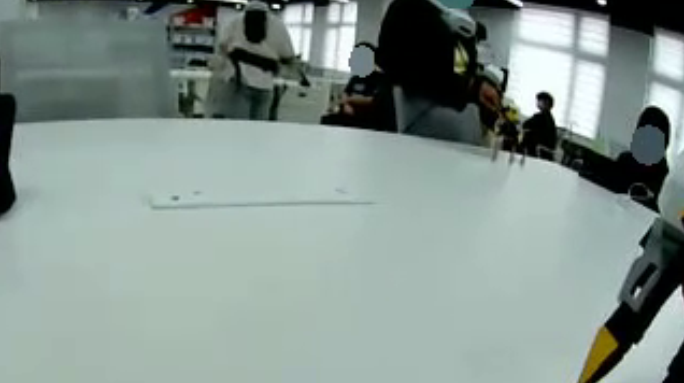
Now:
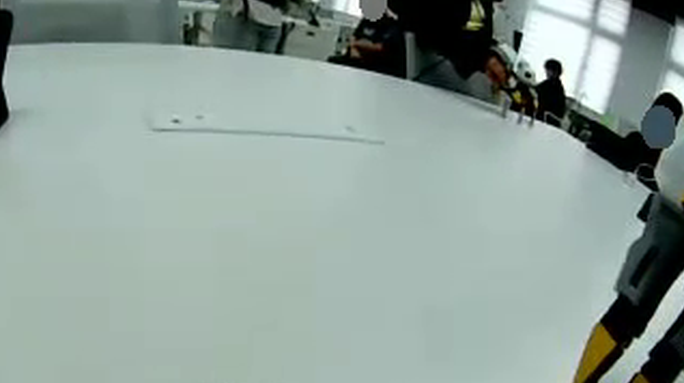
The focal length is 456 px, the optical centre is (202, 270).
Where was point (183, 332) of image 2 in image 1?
out of view
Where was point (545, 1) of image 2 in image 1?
[526, 33]
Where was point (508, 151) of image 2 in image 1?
[502, 194]
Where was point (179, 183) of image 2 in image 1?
[182, 259]
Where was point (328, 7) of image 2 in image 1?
[318, 65]
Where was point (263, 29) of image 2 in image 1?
[256, 93]
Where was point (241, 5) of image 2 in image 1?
[233, 70]
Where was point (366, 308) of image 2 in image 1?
[366, 366]
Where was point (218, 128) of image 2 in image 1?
[217, 201]
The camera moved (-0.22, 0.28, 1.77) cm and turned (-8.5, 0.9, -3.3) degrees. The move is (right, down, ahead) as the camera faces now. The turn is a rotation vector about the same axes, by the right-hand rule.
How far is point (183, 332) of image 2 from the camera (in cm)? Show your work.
In image 1: out of view, so can't triangulate
Depth by eye ≈ 22.7 cm
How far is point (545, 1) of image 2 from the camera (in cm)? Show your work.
In image 1: (526, 33)
Lens distortion: too large to triangulate
Depth by eye ≈ 392.8 cm
